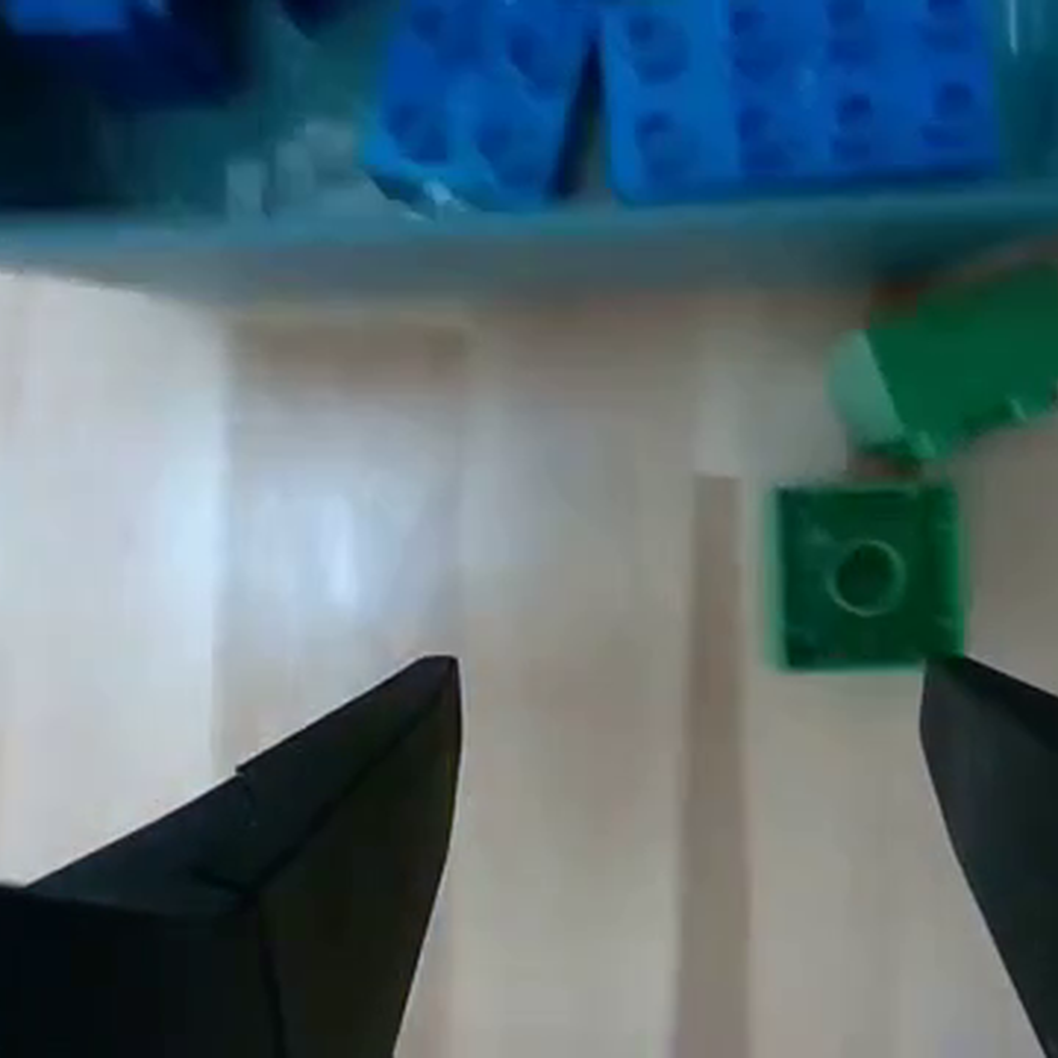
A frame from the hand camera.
<question>Of left or right, which half of the picture lacks the green block @ (865, 539)?
[a] left
[b] right</question>
<answer>a</answer>
<question>If I push the green block @ (865, 539) from its left side, will it move away from the centre or toward the centre of the photo?
[a] away from the centre
[b] toward the centre</question>
<answer>a</answer>
